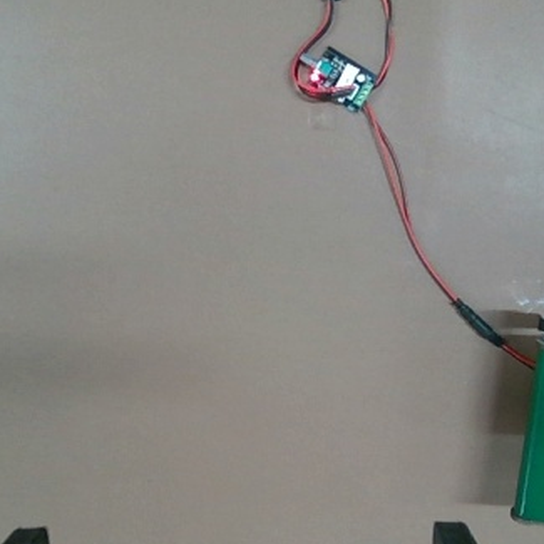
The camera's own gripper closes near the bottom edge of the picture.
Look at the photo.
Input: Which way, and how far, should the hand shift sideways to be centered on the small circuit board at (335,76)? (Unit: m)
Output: right: 0.050
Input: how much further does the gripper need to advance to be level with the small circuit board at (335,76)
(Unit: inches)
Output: 15.5
